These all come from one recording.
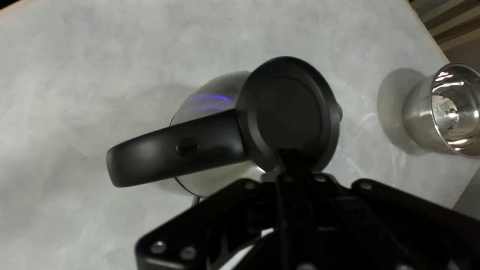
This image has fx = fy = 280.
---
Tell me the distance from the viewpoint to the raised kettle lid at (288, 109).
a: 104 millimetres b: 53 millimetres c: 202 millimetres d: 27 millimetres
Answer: c
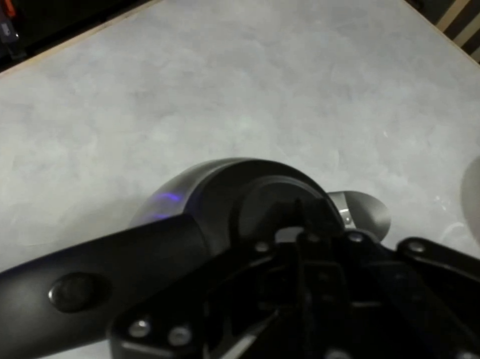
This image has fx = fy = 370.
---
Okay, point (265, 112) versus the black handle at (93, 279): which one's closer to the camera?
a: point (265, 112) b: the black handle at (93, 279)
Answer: b
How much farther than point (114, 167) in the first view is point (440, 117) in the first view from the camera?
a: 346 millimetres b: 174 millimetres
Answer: a
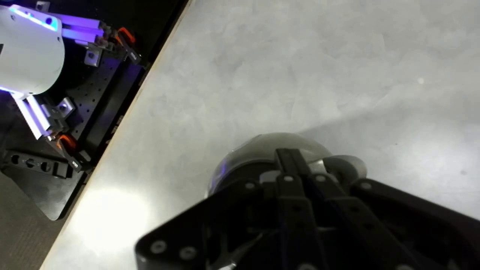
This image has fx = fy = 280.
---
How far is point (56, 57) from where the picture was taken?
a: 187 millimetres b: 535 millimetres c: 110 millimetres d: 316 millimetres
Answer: b
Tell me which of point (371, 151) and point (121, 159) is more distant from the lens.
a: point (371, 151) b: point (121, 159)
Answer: b
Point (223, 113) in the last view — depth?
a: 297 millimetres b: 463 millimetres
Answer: b
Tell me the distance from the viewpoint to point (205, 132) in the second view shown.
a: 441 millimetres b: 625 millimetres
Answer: a
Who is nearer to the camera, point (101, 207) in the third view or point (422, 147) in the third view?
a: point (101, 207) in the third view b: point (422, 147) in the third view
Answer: b
